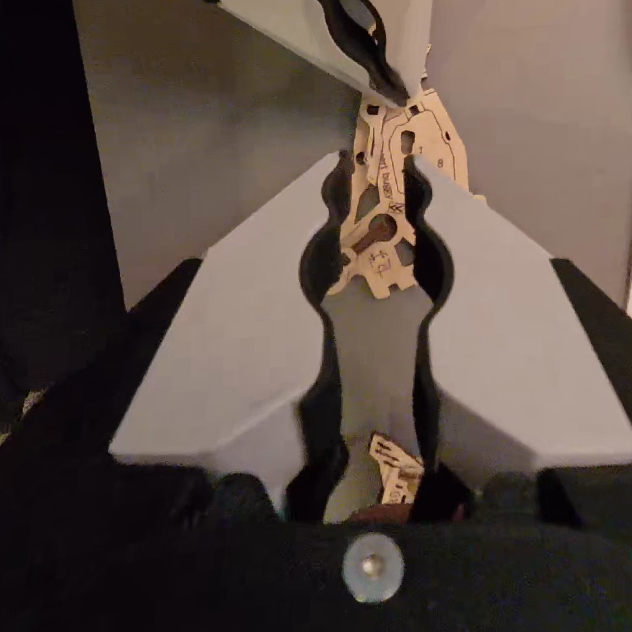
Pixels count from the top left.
Give the depth of the spot at pixel (487, 10) relative to the camera. Answer in inches. No need to be exact. 6 inches
How far is the spot at pixel (374, 353) from where the picture was taken in inches? No need to be exact. 7 inches
How much larger is the depth of the spot at pixel (349, 344) than that of the spot at pixel (434, 87) in inches? No need to be exact. 1 inch
Estimate the distance from the camera to the spot at pixel (373, 123). Answer in inches. No need to be exact. 6 inches
whether the spot at pixel (309, 14) is farther from the viewer than the spot at pixel (291, 428) yes
